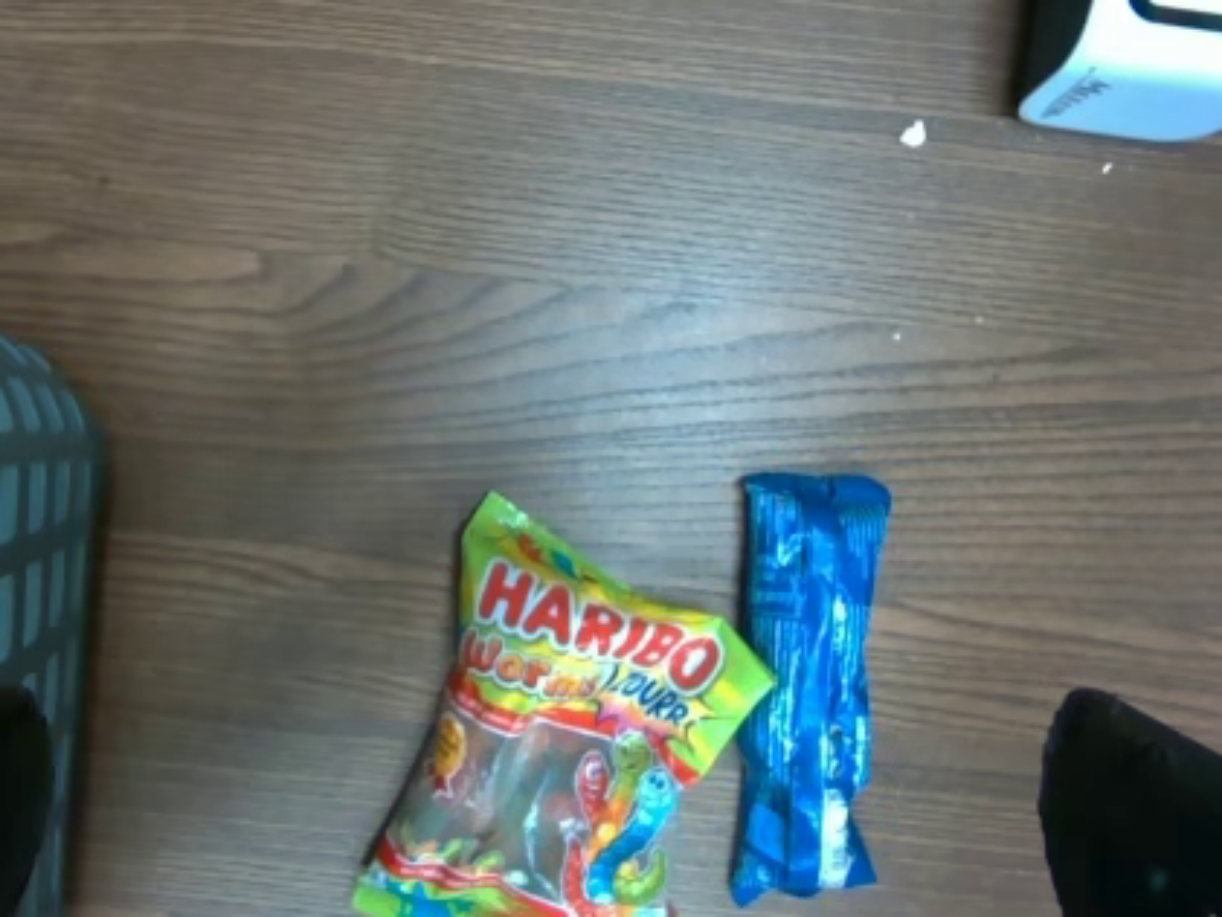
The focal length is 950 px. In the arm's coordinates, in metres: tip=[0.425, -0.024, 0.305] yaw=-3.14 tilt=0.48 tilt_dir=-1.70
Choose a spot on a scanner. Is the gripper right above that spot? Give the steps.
Scanner: at (1194, 1)
Where the gripper would land: (482, 502)
Offset right in the image ≈ 0.262 m
Offset up in the image ≈ 0.195 m
Image right, in the arm's axes = (cos(yaw), sin(yaw)) = (cos(-3.14), sin(-3.14)) = (-1.000, -0.002)
Image up, in the arm's axes = (-sin(yaw), cos(yaw)) = (0.002, -1.000)
Move = offset right * image right + offset up * image up = 0.262 * (-1.000, -0.002) + 0.195 * (0.002, -1.000) = (-0.262, -0.196) m
New position = tip + move = (0.425, -0.024) + (-0.262, -0.196) = (0.163, -0.220) m
Distance to move = sqrt((-0.262)^2 + (-0.196)^2) = 0.327 m
Lined up (within 0.02 m)? 0.327 >= 0.02, so no
